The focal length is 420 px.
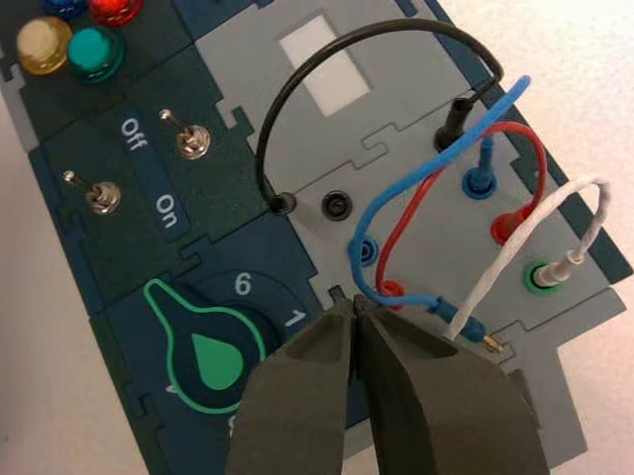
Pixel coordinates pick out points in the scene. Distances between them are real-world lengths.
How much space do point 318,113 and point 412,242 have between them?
0.073 metres

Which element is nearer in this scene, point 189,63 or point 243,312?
point 243,312

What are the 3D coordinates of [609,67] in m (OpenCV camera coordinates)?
(0.177, -0.103, 0.247)

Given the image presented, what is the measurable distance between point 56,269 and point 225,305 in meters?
0.190

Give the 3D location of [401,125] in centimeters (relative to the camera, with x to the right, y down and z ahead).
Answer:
(3.7, -4.9, 18.2)

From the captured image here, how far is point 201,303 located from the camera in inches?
7.26

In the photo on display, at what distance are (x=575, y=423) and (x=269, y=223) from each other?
14.3 cm

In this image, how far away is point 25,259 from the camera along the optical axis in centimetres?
31.5

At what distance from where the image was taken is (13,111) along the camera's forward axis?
232 mm

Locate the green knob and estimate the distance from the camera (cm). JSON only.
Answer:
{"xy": [210, 357], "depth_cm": 16.3}

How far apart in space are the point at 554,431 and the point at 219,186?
17.0 centimetres

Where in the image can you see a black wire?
[345, 41]

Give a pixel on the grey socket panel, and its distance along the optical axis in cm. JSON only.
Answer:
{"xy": [448, 248], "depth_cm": 17.0}

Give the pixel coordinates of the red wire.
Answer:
(542, 166)

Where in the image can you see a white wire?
(526, 228)

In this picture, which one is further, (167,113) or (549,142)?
(549,142)

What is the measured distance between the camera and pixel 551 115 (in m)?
0.251

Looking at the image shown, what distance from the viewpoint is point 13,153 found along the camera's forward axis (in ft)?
1.092

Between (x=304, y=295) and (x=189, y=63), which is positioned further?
(x=189, y=63)

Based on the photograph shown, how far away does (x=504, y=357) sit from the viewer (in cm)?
15.9

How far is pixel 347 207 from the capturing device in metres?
0.180

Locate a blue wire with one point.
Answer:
[408,182]

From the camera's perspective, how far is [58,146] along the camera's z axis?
22.0 centimetres
